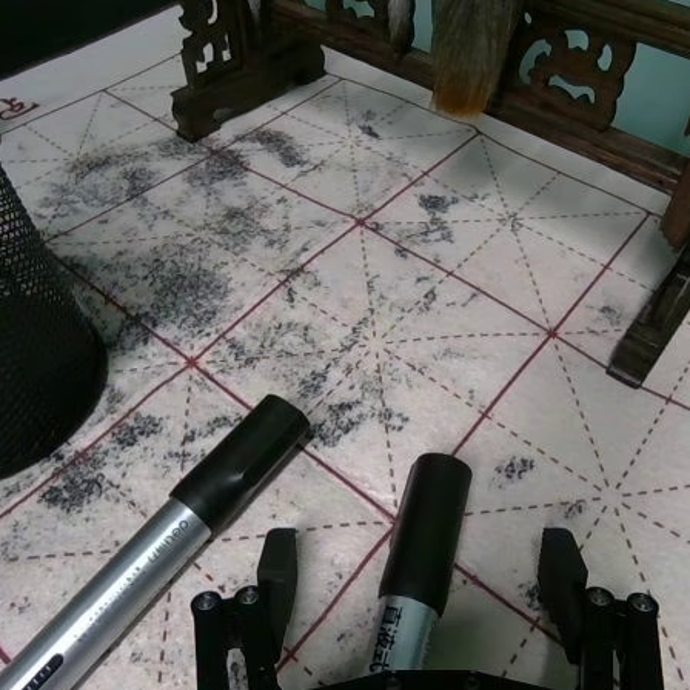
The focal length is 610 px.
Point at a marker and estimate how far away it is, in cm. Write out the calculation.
Pixel: (214, 493)
Edges: (114, 556), (155, 596)
Size in pixels = √((155 − 114)² + (596 − 556)²) = 57 px
Physical size ≈ 1.6 cm
Distance = focal length × physical size / size in pixels = 610 × 1.6 / 57 = 17.1 cm
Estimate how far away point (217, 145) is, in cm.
31.8
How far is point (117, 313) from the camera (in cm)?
24.4
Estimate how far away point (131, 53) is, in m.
0.376
